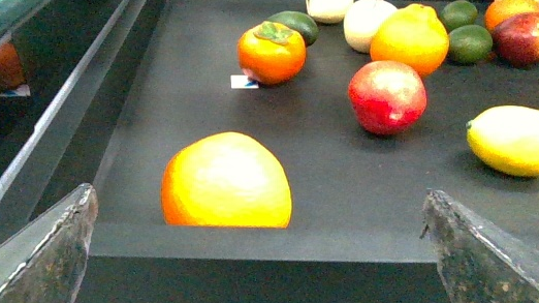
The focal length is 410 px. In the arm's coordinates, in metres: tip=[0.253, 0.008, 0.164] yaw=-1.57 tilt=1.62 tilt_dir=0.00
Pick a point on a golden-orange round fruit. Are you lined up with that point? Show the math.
Golden-orange round fruit: pixel (225, 181)
Where the gripper would land if lowered straight down: below the image
Offset right in the image ≈ -0.003 m
Offset up in the image ≈ 0.146 m
Image right, in the arm's axes = (cos(yaw), sin(yaw)) = (cos(-1.57), sin(-1.57)) = (0.001, -1.000)
Image up, in the arm's axes = (-sin(yaw), cos(yaw)) = (1.000, 0.001)
Move = offset right * image right + offset up * image up = -0.003 * (0.001, -1.000) + 0.146 * (1.000, 0.001) = (0.146, 0.003) m
Goal = tip + move = (0.253, 0.008) + (0.146, 0.003) = (0.399, 0.011) m
Length of the move = sqrt(0.146^2 + 0.003^2) = 0.146 m
Lined up (within 0.02 m)? 0.146 >= 0.02, so no
